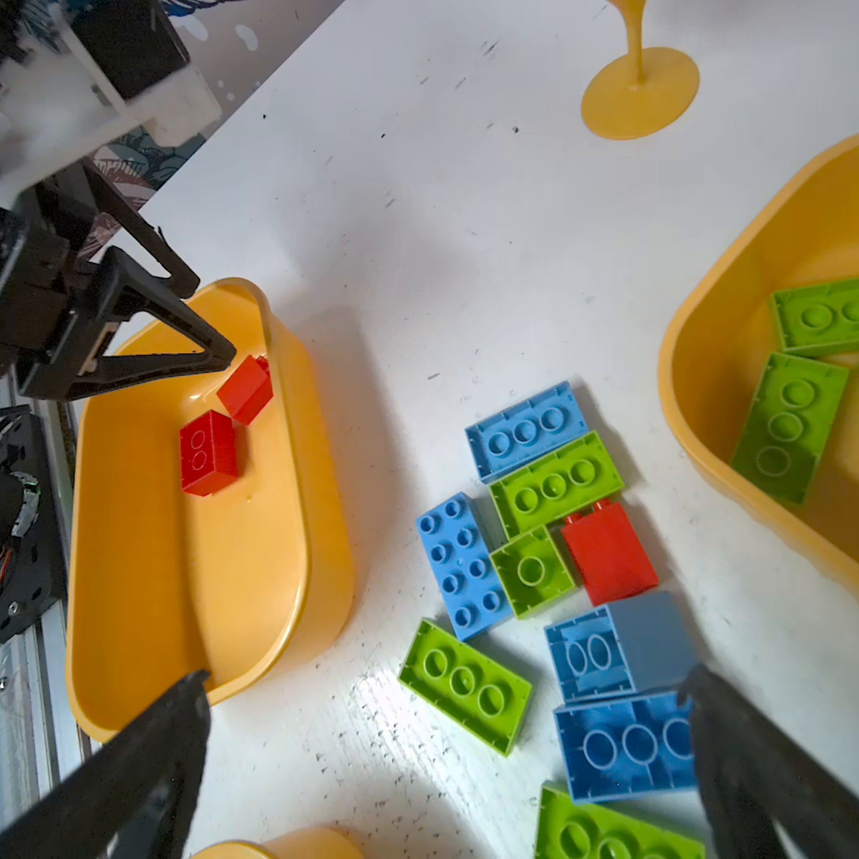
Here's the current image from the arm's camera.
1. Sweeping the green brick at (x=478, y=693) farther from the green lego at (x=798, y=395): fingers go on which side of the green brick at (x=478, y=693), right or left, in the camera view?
right
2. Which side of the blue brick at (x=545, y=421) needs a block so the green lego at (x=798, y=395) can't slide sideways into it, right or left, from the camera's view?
right
